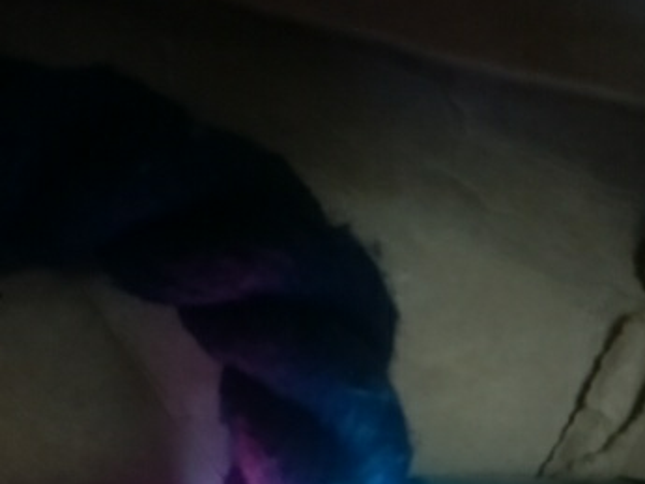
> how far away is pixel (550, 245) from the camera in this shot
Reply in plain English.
Maybe 0.075 m.
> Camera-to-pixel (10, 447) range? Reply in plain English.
It's 0.064 m away.
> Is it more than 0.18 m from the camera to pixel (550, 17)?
nope
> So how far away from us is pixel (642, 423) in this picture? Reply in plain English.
About 0.073 m.
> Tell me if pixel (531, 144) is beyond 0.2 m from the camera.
nope
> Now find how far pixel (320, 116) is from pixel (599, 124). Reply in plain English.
They're about 0.033 m apart.
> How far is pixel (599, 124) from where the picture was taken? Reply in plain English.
It's 0.075 m away.
